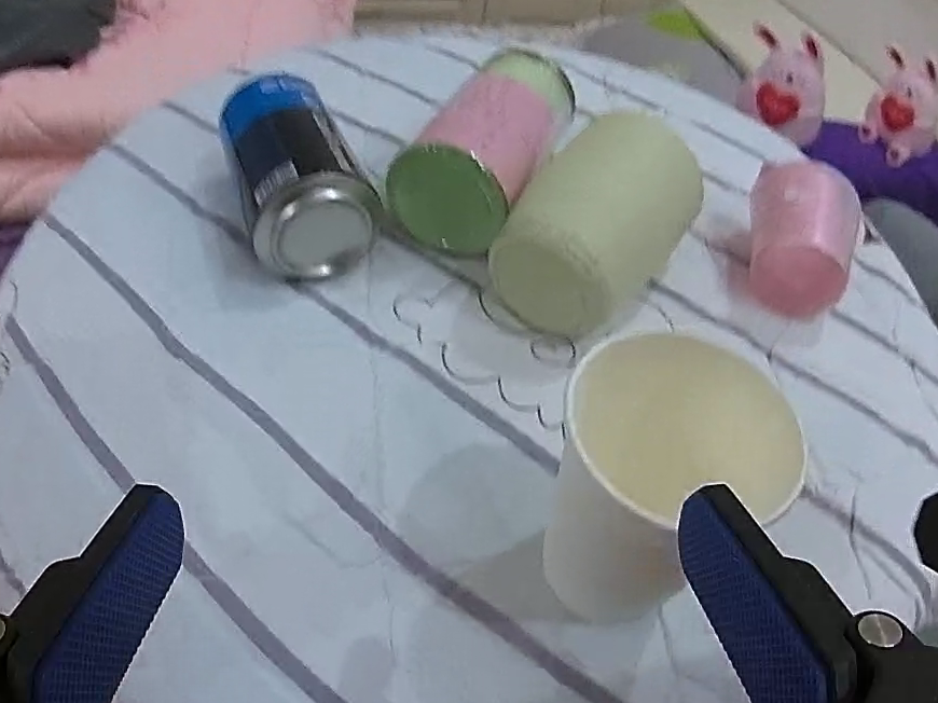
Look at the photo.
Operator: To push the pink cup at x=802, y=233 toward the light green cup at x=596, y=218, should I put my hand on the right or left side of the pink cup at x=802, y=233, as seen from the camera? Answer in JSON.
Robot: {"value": "right"}
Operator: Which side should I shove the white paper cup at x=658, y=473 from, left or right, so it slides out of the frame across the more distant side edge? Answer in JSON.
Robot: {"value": "right"}
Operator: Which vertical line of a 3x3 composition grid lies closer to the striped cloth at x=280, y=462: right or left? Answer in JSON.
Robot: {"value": "left"}
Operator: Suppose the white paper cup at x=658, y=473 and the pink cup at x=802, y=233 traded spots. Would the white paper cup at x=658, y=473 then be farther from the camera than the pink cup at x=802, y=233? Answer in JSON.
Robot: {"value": "yes"}
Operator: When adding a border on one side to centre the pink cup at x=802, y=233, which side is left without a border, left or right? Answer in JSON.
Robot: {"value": "left"}
